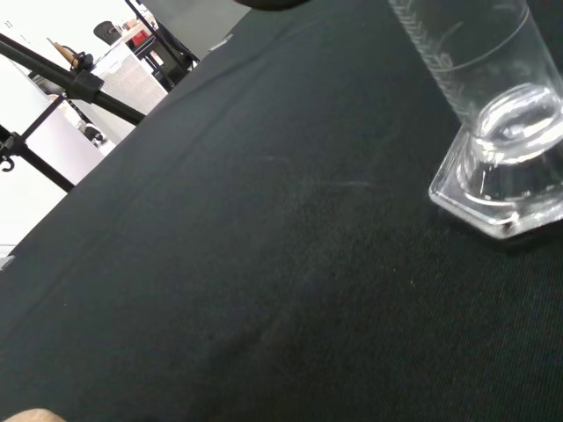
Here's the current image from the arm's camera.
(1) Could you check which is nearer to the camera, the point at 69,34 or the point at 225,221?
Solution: The point at 225,221
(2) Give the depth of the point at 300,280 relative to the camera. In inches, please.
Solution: 7.5 inches
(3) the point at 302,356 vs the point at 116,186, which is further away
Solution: The point at 116,186
